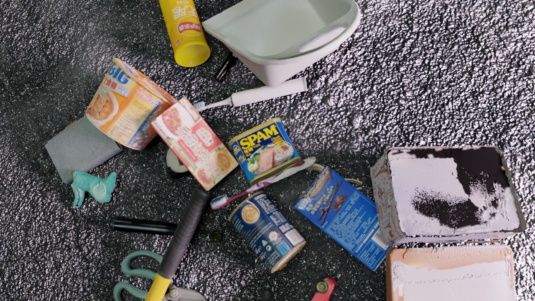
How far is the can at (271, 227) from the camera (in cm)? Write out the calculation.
Edges: (242, 201), (290, 260)
Real size ≈ 12.2 cm
Size in pixels = √((290 - 242)² + (260 - 201)²) = 76 px
Focal length ≈ 380 px
Depth = focal length × real size / size in pixels = 380 × 12.2 / 76 = 61.0 cm
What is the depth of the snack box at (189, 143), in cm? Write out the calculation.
Edges: (166, 109), (222, 178)
Real size ≈ 15.5 cm
Size in pixels = √((222 - 166)² + (178 - 109)²) = 89 px
Depth = focal length × real size / size in pixels = 380 × 15.5 / 89 = 66.2 cm
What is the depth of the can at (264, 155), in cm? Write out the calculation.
Edges: (239, 164), (289, 137)
Real size ≈ 9.8 cm
Size in pixels = √((289 - 239)² + (164 - 137)²) = 57 px
Depth = focal length × real size / size in pixels = 380 × 9.8 / 57 = 65.3 cm
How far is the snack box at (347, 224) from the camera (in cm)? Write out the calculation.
Edges: (309, 185), (388, 249)
Real size ≈ 15.9 cm
Size in pixels = √((388 - 309)² + (249 - 185)²) = 102 px
Depth = focal length × real size / size in pixels = 380 × 15.9 / 102 = 59.2 cm
